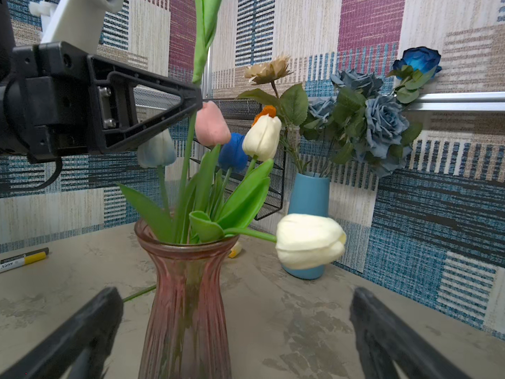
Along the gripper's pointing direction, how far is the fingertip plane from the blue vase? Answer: about 36.2 cm
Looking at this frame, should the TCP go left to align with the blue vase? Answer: no
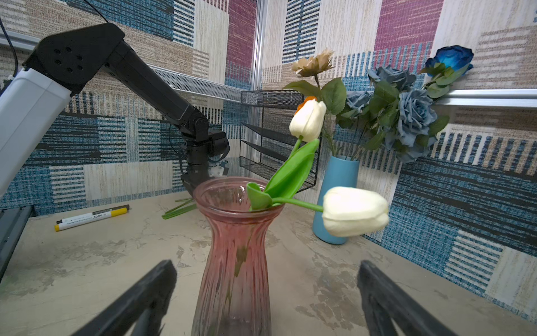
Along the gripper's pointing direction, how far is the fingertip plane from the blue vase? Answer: about 35.4 cm
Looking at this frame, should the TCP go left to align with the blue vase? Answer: no
